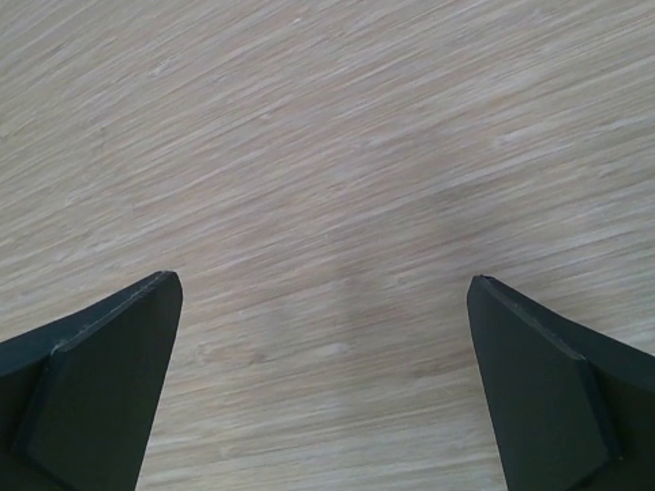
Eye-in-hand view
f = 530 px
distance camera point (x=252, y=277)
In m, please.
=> 0.268 metres, roughly.
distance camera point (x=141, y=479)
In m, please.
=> 0.275 metres, roughly.
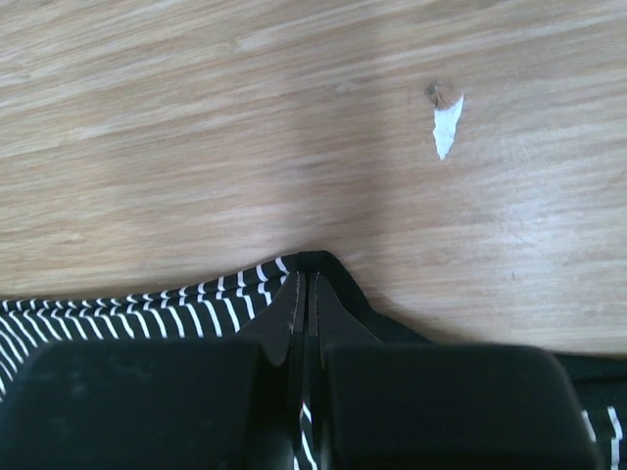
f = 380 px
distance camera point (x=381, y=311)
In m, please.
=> 0.156 metres, roughly.
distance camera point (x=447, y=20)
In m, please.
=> 0.117 metres, roughly.
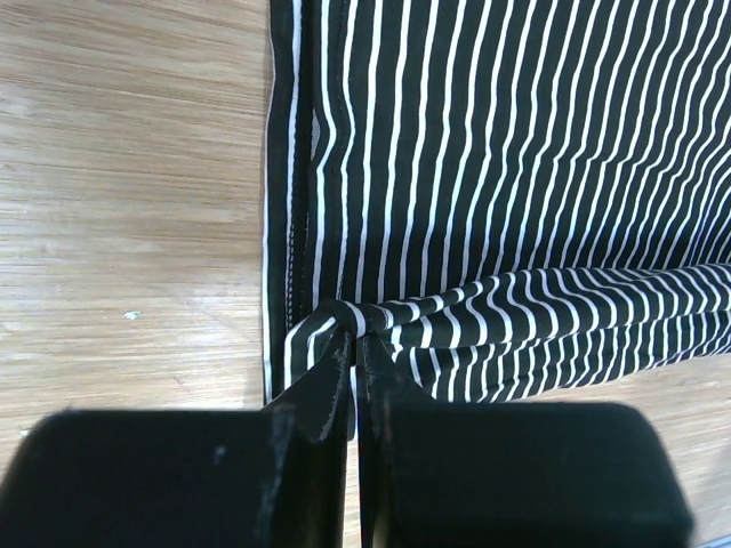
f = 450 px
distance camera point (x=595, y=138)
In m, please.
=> 0.200 metres, roughly.
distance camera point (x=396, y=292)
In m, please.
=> 0.195 metres, roughly.
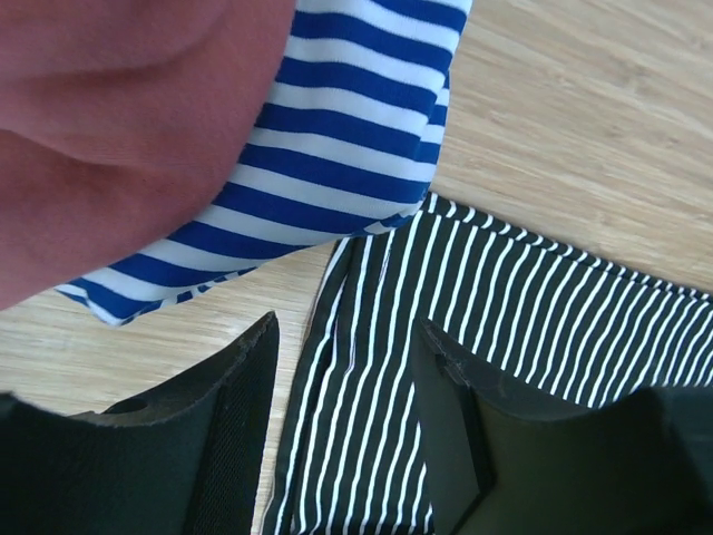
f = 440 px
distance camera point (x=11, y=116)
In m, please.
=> 0.068 metres, roughly.
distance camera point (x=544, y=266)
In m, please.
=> 0.220 metres, roughly.
